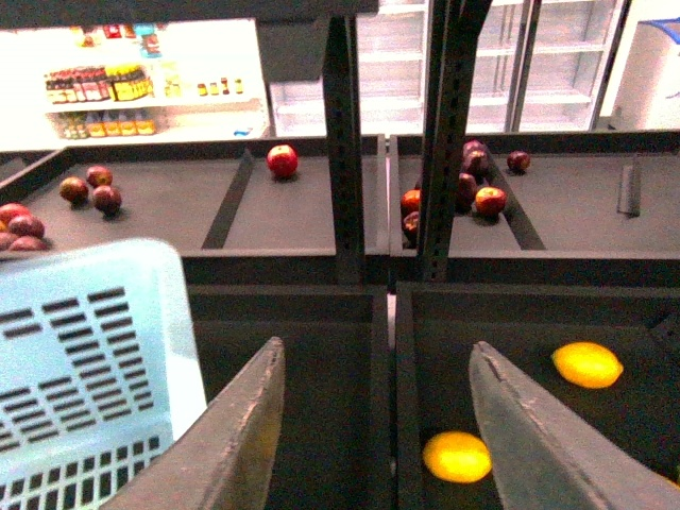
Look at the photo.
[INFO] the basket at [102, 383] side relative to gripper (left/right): left
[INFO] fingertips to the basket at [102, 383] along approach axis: 19 centimetres
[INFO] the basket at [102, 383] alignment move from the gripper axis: left: 22 centimetres, down: 21 centimetres
